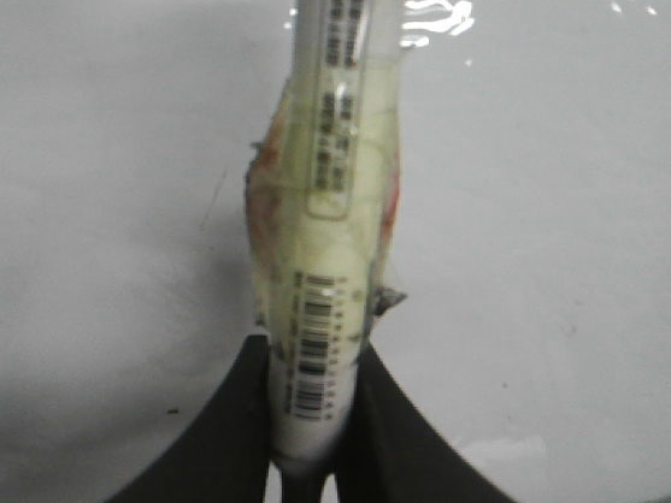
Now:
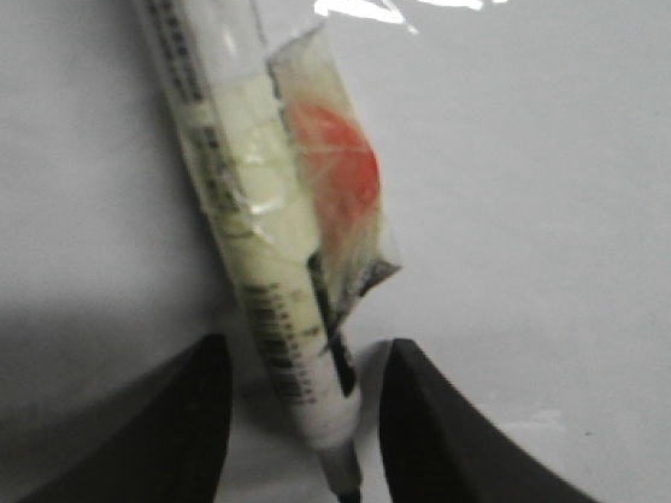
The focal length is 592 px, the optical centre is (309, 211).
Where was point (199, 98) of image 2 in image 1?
moved
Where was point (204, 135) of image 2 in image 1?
moved
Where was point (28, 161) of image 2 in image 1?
[70, 175]
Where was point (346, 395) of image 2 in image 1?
moved
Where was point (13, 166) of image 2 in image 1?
[60, 178]
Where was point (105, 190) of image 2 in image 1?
[124, 194]
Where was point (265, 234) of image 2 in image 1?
moved
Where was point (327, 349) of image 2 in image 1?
moved
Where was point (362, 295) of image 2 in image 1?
moved
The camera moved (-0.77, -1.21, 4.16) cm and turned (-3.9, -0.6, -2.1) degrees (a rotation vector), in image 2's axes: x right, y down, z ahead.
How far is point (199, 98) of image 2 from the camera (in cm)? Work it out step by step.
Same point in image 1: it moved, so can't triangulate
Estimated depth ≈ 7.8 cm
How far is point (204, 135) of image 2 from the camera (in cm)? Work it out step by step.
Same point in image 1: it moved, so can't triangulate
Estimated depth ≈ 7.9 cm
